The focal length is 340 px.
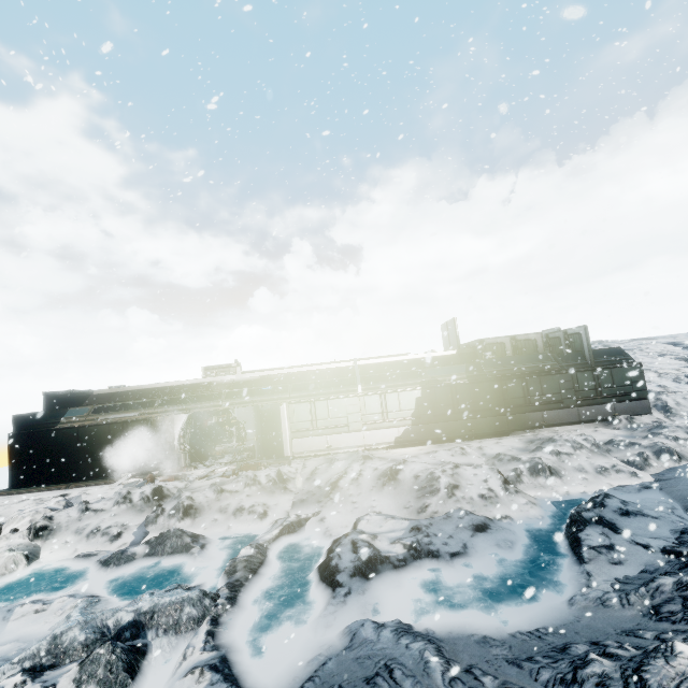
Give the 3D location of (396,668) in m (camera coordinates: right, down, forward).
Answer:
(0.75, 4.64, 4.92)

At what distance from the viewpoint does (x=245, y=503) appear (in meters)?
12.8

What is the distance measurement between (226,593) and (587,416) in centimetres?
1766

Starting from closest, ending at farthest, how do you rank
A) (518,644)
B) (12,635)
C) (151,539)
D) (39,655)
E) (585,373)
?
(518,644) → (39,655) → (12,635) → (151,539) → (585,373)

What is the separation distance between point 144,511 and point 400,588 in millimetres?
10363

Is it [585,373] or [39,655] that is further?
[585,373]

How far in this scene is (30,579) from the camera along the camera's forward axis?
34.1 feet

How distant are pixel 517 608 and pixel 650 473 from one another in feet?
30.5

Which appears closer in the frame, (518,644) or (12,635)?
(518,644)

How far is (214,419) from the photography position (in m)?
25.8

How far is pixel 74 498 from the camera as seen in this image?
15.1m

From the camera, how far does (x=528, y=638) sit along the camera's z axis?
225 inches

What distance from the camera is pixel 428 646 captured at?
538cm

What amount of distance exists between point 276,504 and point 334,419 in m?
5.40

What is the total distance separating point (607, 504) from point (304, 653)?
29.9 feet

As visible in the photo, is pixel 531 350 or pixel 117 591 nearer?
pixel 117 591

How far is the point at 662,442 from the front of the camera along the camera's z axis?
13.1 metres

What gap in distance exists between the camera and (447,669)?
4.87 m

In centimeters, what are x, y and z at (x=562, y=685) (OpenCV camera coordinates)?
(262, 409, 412)

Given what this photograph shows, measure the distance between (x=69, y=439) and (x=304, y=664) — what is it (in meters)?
17.7

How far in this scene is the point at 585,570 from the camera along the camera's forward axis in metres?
7.43

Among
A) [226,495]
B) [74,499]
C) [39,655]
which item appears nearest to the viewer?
[39,655]

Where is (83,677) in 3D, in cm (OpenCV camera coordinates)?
(-424, 542, 559)
